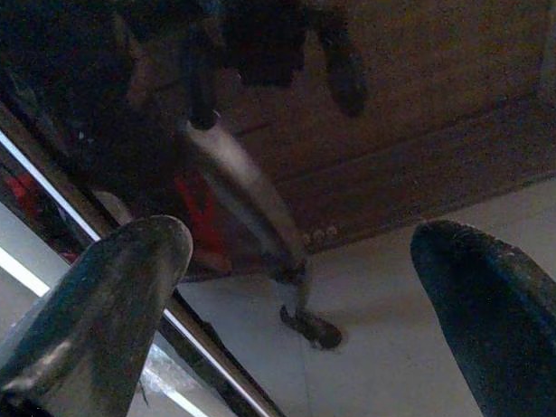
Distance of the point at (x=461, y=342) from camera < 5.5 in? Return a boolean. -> true
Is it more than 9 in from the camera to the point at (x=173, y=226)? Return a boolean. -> false
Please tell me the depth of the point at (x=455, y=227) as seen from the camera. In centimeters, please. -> roughly 8.7 cm
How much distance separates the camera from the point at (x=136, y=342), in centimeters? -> roughly 7.1 cm
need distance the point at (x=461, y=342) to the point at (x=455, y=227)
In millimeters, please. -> roughly 26 mm
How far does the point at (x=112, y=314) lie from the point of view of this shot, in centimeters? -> roughly 6.1 cm
